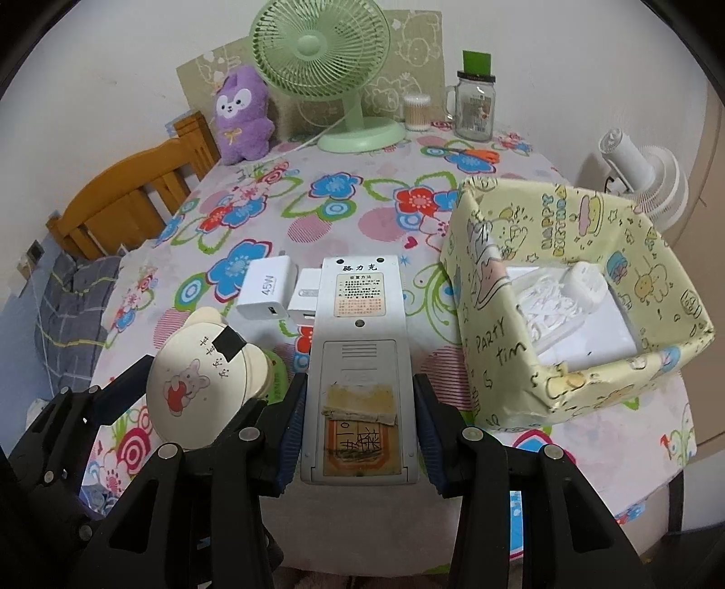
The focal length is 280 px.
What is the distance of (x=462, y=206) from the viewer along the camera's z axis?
16.8 cm

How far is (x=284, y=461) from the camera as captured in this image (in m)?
0.073

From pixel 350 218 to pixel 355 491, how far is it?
281mm

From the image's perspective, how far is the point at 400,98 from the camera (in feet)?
1.587

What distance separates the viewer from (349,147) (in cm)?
43.5

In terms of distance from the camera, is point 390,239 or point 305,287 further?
point 390,239

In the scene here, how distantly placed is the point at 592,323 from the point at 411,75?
1.907 feet

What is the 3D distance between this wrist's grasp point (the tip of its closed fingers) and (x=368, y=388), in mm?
22

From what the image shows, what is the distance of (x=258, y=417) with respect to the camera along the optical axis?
0.310ft

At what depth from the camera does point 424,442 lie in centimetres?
8.9

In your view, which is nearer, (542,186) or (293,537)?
(293,537)

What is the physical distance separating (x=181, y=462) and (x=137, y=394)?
9.5 centimetres

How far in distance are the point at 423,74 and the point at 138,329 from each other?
695 mm

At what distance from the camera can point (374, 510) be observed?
0.148 m

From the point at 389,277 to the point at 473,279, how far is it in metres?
0.053

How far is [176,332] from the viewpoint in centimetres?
13.7

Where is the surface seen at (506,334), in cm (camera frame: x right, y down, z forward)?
(6.5, 1.1, 11.3)

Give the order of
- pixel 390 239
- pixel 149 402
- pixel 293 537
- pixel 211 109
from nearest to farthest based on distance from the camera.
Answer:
pixel 149 402
pixel 293 537
pixel 390 239
pixel 211 109

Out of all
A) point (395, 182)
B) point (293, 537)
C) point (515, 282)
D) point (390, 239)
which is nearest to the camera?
point (293, 537)

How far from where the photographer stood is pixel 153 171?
1.779 feet

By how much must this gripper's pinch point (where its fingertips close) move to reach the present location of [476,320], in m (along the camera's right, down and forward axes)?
(0.067, -0.031, 0.024)

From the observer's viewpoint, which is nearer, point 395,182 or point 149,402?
point 149,402

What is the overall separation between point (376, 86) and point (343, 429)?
0.646 meters

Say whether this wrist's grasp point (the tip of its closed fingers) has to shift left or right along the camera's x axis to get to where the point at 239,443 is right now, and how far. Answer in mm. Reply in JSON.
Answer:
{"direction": "left", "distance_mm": 37}

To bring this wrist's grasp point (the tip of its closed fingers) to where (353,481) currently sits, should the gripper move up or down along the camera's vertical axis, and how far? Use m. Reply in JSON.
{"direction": "down", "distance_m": 0.025}

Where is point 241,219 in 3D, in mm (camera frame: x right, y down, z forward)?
(-169, -129, 358)

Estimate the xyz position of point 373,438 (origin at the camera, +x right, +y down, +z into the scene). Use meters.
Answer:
(0.005, 0.047, 0.096)
